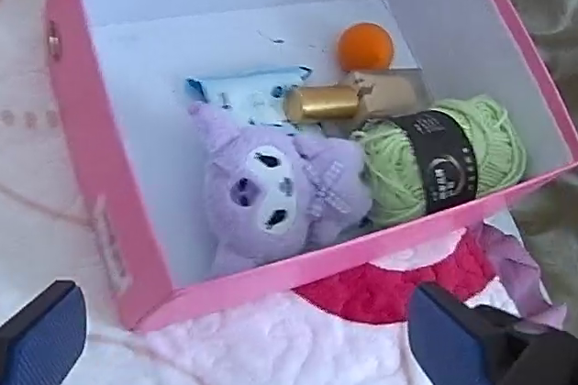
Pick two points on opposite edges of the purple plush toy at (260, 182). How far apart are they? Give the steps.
True size ≈ 9.5 cm
Endpoints: (204, 190), (361, 168)
Size in pixels = √((361 - 204)² + (190 - 168)²) = 159 px
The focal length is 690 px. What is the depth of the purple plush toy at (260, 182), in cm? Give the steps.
Depth = focal length · true size / size in pixels = 690 · 9.5 / 159 = 41.2 cm
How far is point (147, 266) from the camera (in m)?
0.298
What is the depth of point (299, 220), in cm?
38.2
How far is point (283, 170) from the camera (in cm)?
38.2
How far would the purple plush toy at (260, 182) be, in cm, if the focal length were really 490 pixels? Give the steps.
Depth = focal length · true size / size in pixels = 490 · 9.5 / 159 = 29.3 cm
